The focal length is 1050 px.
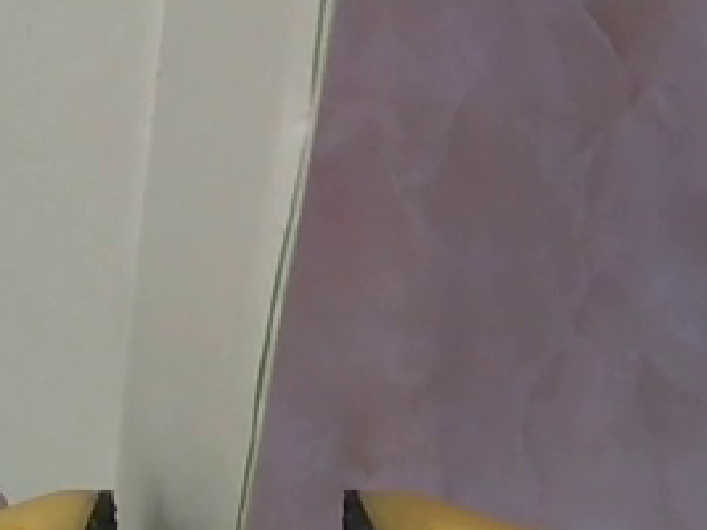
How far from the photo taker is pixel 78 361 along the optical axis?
129mm

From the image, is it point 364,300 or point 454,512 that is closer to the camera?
point 454,512

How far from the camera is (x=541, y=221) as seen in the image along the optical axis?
11.74 inches

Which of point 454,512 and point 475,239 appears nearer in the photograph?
point 454,512

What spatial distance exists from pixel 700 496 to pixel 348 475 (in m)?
0.102

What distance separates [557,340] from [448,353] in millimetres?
32

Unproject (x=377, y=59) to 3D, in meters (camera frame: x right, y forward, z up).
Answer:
(0.006, 0.285, 0.056)

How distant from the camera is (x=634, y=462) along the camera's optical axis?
30.5 centimetres

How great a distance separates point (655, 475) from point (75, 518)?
0.249m

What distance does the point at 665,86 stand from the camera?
30.9cm

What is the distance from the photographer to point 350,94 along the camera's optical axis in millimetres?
283

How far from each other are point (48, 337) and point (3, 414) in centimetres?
1.9

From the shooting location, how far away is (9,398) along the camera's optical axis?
0.466 feet

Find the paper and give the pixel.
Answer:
[242, 170]

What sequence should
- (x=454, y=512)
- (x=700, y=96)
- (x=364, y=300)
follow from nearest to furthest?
(x=454, y=512), (x=364, y=300), (x=700, y=96)

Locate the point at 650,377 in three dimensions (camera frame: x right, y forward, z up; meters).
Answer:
(0.082, 0.307, -0.031)

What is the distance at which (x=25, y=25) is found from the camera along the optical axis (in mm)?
130

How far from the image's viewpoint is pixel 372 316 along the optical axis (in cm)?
28.4
